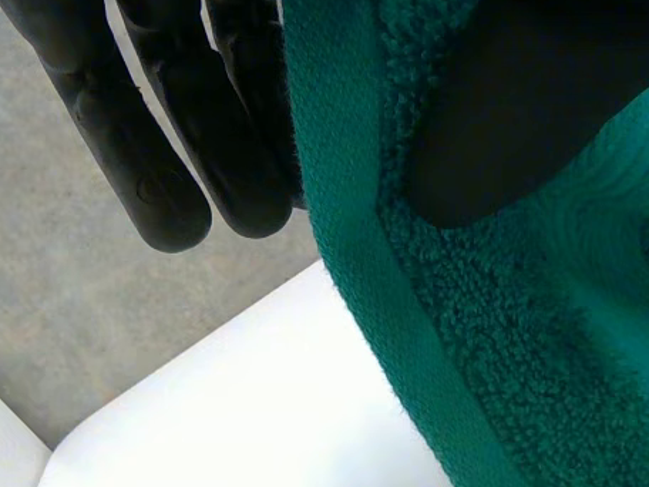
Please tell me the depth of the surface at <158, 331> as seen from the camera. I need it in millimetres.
649
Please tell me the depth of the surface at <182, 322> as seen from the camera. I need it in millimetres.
653
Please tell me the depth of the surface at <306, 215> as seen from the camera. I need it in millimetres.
655
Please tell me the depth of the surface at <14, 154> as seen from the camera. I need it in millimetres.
573
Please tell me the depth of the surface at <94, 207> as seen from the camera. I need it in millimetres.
602
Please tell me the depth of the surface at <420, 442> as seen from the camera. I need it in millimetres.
309
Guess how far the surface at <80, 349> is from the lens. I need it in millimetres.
634
